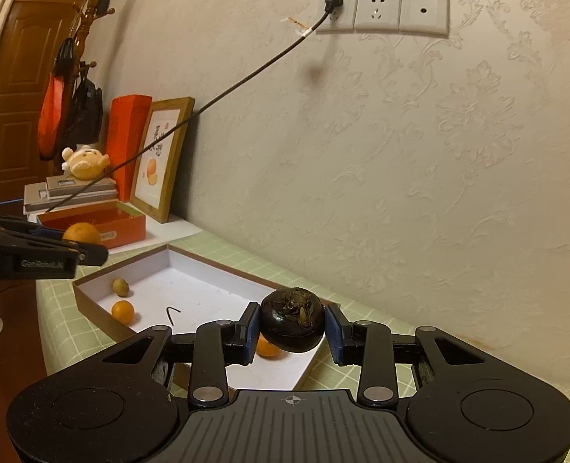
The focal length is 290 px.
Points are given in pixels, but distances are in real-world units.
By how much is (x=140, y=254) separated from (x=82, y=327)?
0.566 ft

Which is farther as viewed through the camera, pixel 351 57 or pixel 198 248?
pixel 198 248

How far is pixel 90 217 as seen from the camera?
2.088 ft

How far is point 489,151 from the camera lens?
0.348m

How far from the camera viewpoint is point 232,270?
46.4 cm

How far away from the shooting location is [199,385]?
6.0 centimetres

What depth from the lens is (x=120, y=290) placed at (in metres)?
0.390

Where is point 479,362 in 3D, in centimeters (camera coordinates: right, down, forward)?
(5.5, 3.7, 6.3)

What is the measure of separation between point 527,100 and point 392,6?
0.281 metres

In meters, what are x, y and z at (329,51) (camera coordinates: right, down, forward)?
(0.083, -0.345, 0.478)

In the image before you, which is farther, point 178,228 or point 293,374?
point 178,228

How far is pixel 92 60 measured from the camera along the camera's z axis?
142.0 cm

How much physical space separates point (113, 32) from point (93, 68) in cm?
32.7

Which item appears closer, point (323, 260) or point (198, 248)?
point (323, 260)

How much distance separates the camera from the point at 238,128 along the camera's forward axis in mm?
649

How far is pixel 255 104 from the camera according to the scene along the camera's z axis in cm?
60.8

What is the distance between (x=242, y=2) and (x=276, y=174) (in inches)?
19.32

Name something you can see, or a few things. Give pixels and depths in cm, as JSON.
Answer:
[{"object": "small yellow-green fruit", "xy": [120, 286], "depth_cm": 39.1}, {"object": "dark fruit", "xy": [292, 319], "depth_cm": 12.8}]
